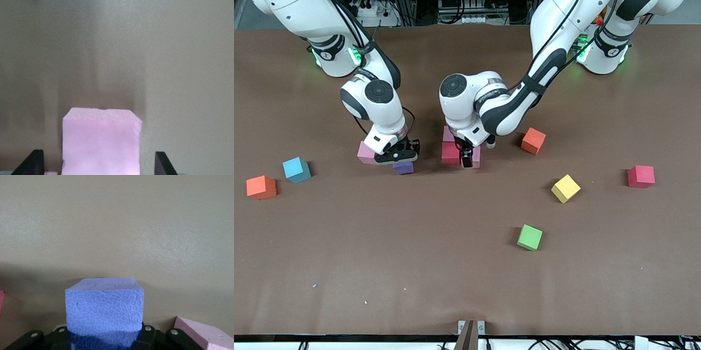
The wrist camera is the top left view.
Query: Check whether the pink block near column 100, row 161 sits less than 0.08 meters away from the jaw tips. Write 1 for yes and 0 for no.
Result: 1
